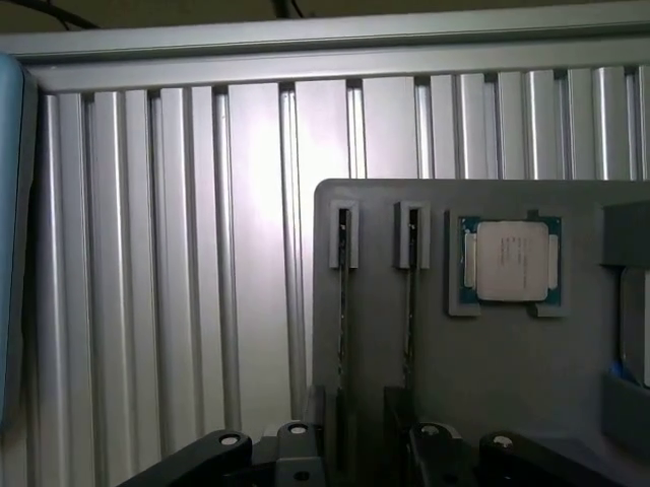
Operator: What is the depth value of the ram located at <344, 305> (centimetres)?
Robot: ~21.3 centimetres.
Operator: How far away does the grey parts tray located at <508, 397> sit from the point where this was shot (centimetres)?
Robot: ~22.2 centimetres.
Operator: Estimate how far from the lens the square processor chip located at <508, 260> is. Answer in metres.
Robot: ~0.210 metres.
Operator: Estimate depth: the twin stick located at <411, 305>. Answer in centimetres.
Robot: ~22.0 centimetres.
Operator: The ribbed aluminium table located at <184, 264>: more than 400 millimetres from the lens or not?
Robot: Nope.
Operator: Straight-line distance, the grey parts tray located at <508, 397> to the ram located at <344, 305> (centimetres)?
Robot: ~10.6 centimetres.
